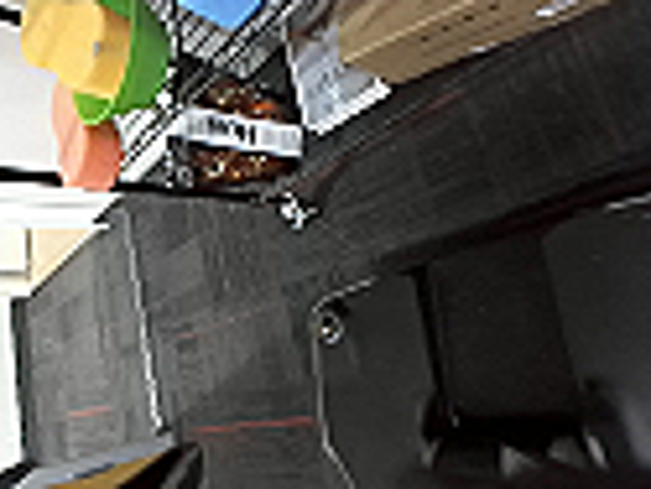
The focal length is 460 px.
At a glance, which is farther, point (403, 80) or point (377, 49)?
point (403, 80)

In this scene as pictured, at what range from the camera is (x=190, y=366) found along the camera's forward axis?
5.334 ft

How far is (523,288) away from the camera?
0.652 m

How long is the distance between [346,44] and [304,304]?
0.721m

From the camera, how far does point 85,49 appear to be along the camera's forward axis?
54.9 centimetres

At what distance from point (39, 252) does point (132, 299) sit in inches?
60.13

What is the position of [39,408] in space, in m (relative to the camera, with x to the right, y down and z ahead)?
(-2.018, 1.162, 2.984)

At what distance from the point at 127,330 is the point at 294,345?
1.118 meters

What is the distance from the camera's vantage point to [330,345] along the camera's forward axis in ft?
2.716

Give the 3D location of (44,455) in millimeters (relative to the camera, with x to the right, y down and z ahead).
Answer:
(-1875, 1414, 2822)

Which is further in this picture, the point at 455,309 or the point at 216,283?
the point at 216,283

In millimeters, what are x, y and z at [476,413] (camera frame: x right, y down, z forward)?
(212, 241, 671)

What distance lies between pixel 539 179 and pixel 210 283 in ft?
3.510

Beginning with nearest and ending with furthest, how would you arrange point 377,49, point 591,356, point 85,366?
1. point 591,356
2. point 377,49
3. point 85,366

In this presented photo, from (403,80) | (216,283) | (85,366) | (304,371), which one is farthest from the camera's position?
(85,366)

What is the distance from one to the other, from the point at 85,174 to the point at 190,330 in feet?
3.424

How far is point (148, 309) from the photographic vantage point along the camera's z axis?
1870 millimetres

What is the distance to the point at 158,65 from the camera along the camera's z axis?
60.1cm

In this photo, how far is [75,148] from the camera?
2.307ft

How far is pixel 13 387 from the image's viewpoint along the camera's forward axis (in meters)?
2.992

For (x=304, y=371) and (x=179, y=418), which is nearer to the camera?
(x=304, y=371)

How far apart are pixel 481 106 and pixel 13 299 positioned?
3.516 m

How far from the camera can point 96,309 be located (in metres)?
2.292
